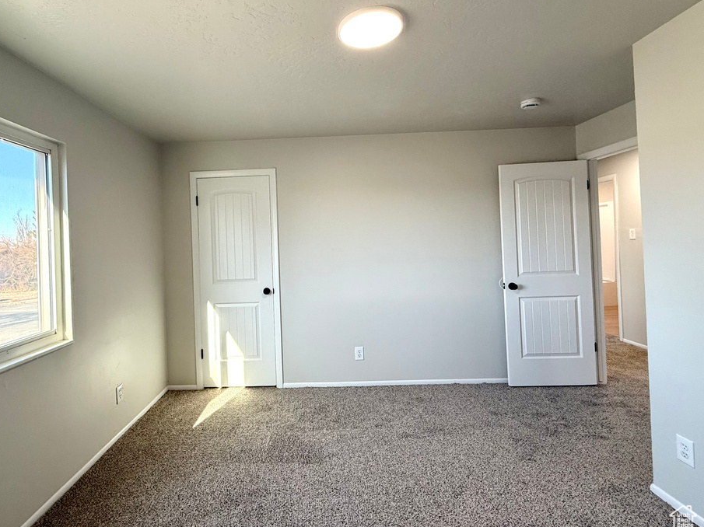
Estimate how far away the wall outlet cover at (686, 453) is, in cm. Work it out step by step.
Endpoints: (677, 433), (693, 468)
Actual size ≈ 17.7 cm
Apparent size = sqrt((693 - 677)^2 + (468 - 433)^2) = 38 px
Focal length ≈ 380 px
Depth = focal length * actual size / apparent size = 380 * 17.7 / 38 = 177.0 cm
